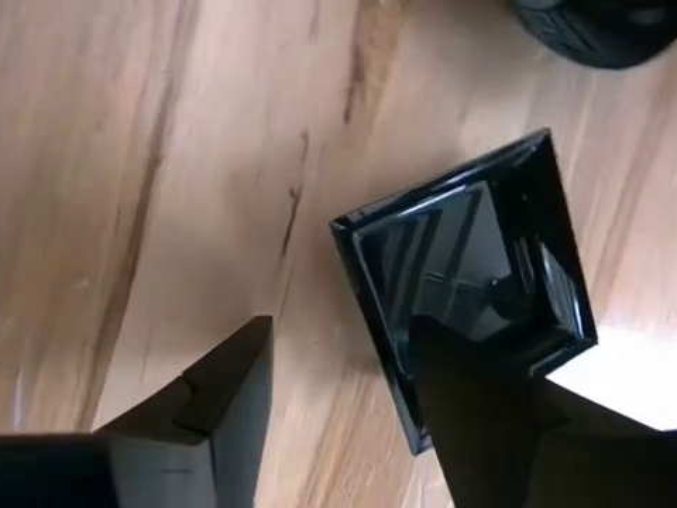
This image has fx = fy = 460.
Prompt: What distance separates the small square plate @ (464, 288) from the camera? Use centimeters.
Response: The small square plate @ (464, 288) sits about 12.4cm away.

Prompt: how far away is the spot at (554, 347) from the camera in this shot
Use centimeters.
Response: That's 12.6cm.

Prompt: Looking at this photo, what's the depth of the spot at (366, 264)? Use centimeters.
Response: Roughly 11.3cm from the viewpoint.

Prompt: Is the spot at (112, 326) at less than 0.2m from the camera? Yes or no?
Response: yes

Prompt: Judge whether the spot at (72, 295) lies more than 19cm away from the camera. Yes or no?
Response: no

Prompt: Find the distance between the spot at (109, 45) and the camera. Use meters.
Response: The camera is 0.092m from the spot at (109, 45).

